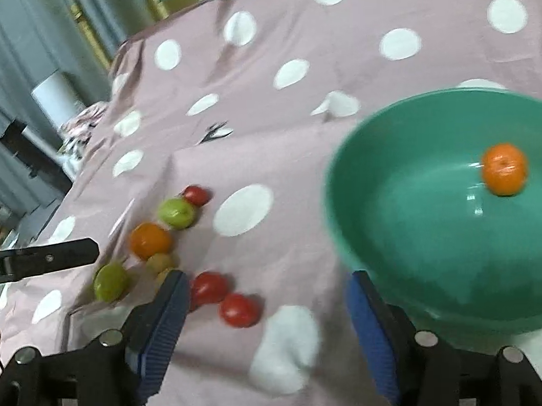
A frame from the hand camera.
To find the red cherry tomato near (238, 311) in the image after spotting the large round orange near (503, 161), should I look right or left? -> left
If my eyes are on the large round orange near (503, 161) and I'm where the camera is, should I glance left or right to spot the red cherry tomato near (238, 311)? -> left
